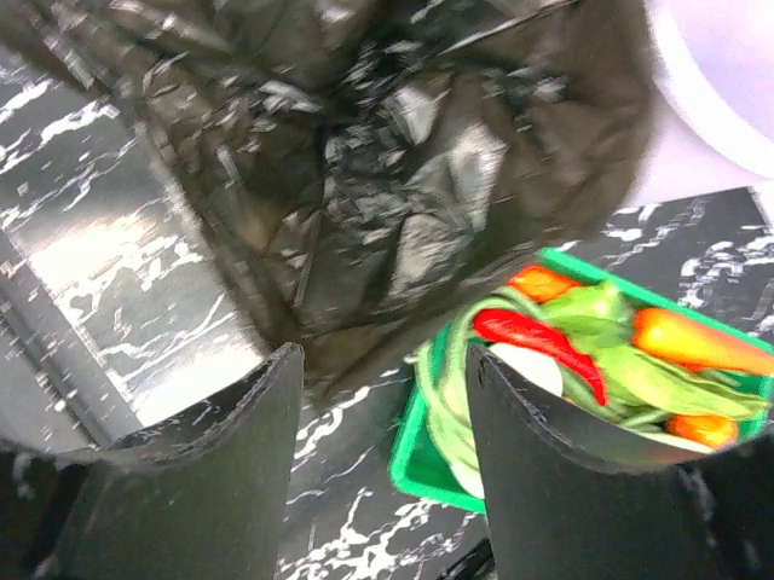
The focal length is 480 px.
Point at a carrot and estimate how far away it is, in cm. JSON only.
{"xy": [668, 335], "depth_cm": 44.3}
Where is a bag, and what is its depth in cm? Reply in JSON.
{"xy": [375, 156], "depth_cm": 26.9}
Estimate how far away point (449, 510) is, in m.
0.469
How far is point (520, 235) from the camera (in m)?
0.193
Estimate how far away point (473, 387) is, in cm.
13.5
